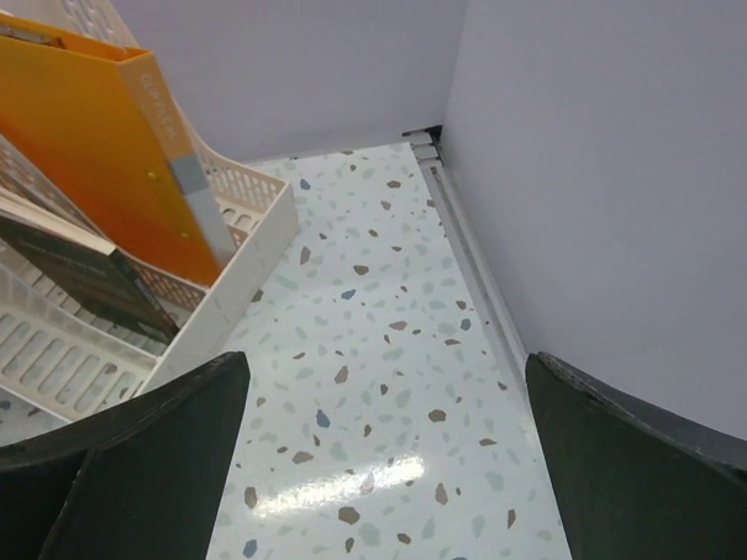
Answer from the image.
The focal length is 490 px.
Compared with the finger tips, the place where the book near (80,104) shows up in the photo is higher.
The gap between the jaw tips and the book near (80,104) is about 331 mm.
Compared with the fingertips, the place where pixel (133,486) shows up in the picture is lower.
